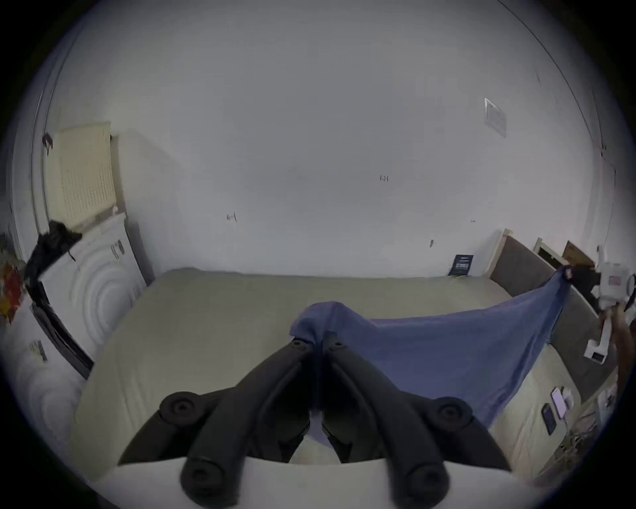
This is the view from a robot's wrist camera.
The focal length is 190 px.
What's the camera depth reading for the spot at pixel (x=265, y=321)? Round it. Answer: 0.62 m
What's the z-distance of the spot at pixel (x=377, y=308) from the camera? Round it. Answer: 0.70 m
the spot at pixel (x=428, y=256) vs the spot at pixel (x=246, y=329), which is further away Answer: The spot at pixel (x=428, y=256)
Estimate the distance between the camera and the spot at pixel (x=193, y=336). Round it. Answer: 0.51 m
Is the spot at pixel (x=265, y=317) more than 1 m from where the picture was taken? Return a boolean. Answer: False
